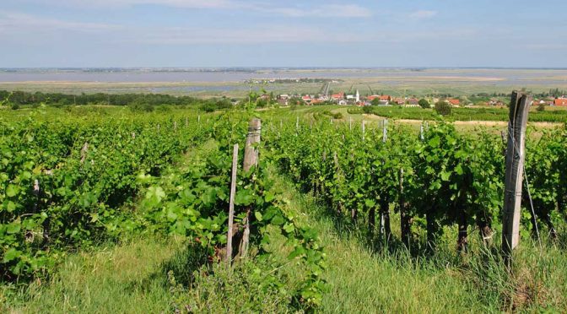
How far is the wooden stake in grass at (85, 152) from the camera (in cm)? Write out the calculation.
Endpoints: (86, 142), (81, 163)
Real span ~ 36.2 cm
Span in pixels = sqrt((86 - 81)**2 + (163 - 142)**2) = 22 px
Focal length ~ 450 px
Distance from the camera = focal length * real span / span in pixels = 450 * 36.2 / 22 = 740.5 cm
